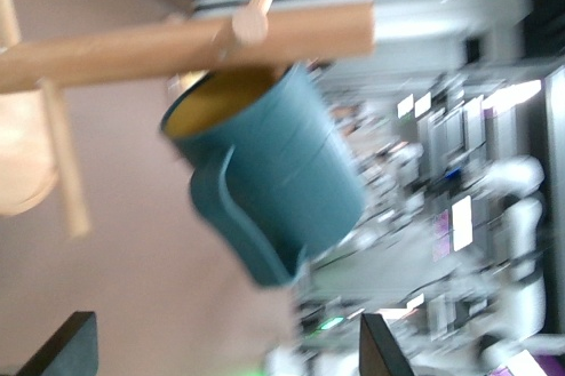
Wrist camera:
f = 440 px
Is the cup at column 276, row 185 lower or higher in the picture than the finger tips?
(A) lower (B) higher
(B)
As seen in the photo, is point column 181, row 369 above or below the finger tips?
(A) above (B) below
(B)
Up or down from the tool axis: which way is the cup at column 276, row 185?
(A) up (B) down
(A)
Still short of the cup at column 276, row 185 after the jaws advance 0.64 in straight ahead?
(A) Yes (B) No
(A)
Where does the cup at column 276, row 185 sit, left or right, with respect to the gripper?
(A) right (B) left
(A)
